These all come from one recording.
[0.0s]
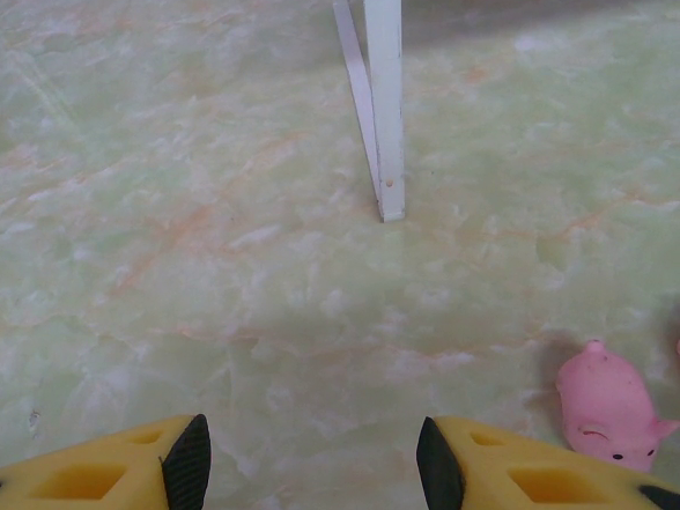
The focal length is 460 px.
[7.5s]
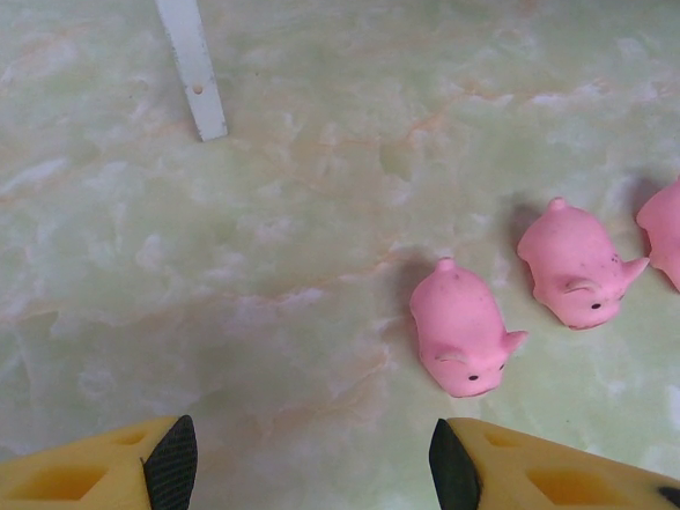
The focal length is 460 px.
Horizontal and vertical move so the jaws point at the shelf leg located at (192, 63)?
1.7 inches to the left and 2.3 inches up.

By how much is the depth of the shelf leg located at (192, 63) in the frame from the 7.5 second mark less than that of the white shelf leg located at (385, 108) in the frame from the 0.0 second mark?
1.0 inches.

